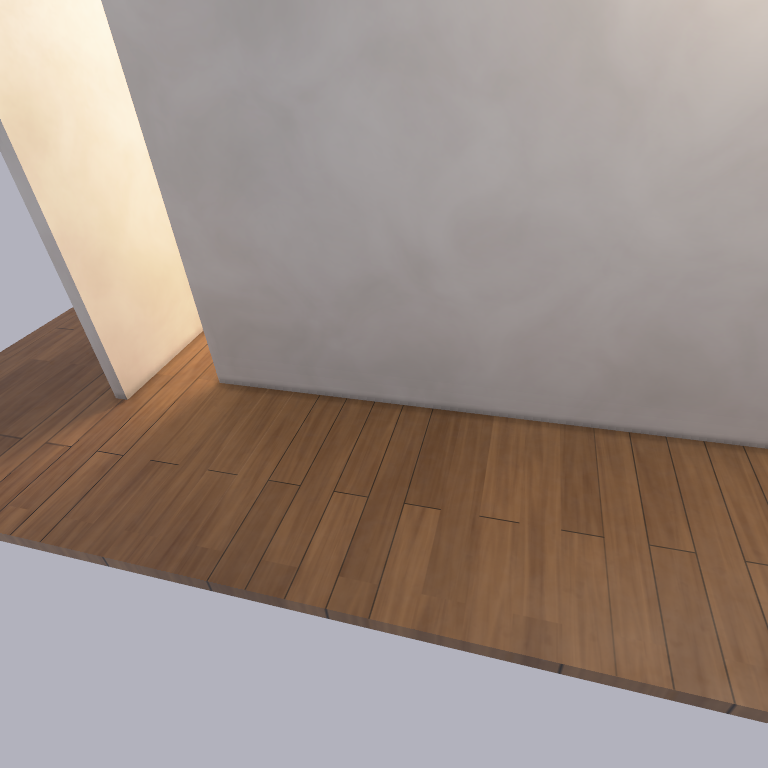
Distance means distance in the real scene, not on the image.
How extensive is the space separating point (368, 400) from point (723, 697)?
1.399 m

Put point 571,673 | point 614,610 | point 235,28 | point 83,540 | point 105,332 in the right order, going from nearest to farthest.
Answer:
point 571,673 → point 614,610 → point 235,28 → point 83,540 → point 105,332

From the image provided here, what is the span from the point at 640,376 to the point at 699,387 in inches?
7.21

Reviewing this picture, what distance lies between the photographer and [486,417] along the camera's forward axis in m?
1.932

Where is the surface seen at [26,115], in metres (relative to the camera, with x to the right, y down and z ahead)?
(-1.148, -0.862, 1.615)

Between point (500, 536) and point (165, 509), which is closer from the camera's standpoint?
point (500, 536)

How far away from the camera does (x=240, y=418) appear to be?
2020 millimetres

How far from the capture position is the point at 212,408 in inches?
82.08

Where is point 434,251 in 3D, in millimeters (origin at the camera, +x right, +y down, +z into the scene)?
(162, -426, 1617)

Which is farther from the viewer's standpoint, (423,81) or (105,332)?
(105,332)

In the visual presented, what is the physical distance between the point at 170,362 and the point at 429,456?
138.1cm

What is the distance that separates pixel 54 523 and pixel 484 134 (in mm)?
1783

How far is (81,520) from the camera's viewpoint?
64.49 inches

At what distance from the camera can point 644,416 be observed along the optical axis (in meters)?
1.764

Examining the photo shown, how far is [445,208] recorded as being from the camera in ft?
5.013

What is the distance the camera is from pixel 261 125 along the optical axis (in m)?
1.529

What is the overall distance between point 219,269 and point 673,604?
178.3 centimetres

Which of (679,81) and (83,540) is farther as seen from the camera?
(83,540)

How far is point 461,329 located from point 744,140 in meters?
0.904

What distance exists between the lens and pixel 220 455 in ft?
6.069

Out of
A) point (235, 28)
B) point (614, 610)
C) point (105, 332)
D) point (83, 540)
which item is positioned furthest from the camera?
point (105, 332)

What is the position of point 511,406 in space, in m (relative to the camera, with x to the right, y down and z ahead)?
(0.479, 0.085, 1.890)

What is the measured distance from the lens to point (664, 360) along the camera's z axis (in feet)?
5.331
